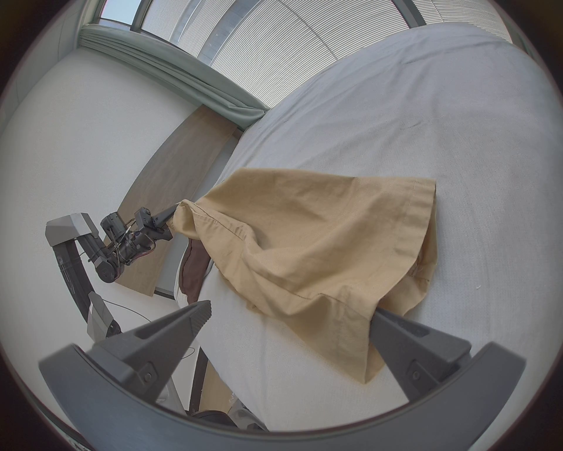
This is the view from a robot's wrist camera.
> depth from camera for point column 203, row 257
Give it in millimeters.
About 457 mm from the camera.
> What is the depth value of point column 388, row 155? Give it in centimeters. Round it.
I'd estimate 17 cm.
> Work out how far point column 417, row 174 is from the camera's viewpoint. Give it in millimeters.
I'd estimate 135 mm.
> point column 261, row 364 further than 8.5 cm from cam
Yes.
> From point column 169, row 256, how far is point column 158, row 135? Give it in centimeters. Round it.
approx 89 cm
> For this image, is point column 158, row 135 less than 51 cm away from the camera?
No.
